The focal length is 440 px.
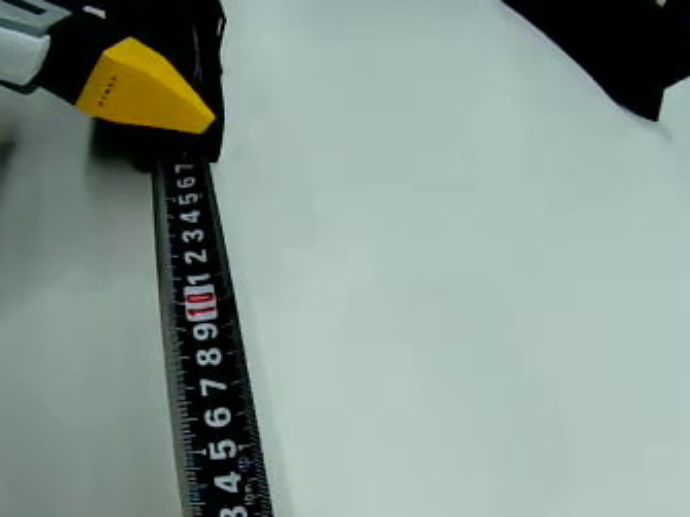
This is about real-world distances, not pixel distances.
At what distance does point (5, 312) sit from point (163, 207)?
0.080 metres

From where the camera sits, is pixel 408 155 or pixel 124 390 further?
pixel 408 155

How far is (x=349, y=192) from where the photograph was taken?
195mm

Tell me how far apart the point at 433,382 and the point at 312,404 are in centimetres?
4.6

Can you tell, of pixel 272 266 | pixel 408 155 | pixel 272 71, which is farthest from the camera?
pixel 272 71

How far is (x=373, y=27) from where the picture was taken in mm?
298

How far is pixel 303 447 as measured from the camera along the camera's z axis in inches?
5.15

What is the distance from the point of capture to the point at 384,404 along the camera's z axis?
0.144 m

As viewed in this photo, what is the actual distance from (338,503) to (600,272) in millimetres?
174

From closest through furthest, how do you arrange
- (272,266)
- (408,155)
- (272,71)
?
(272,266)
(408,155)
(272,71)

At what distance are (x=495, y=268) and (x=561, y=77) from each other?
0.798ft

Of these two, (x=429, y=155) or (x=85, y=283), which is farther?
(x=429, y=155)

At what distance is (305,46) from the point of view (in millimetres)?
267

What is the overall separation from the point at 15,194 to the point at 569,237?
279 mm

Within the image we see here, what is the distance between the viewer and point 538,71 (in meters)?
0.312

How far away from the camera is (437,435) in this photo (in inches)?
5.56

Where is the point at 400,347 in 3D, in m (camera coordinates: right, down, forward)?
(0.021, 0.032, 0.157)

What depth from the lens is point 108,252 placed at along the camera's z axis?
6.29 inches

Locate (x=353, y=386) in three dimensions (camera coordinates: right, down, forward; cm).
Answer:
(0.3, 4.3, 14.6)

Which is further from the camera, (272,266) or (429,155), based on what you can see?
(429,155)

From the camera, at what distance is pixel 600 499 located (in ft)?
0.454

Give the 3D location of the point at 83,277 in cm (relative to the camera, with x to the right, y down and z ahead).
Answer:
(-10.3, 0.3, 15.2)

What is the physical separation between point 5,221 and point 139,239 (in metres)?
0.076
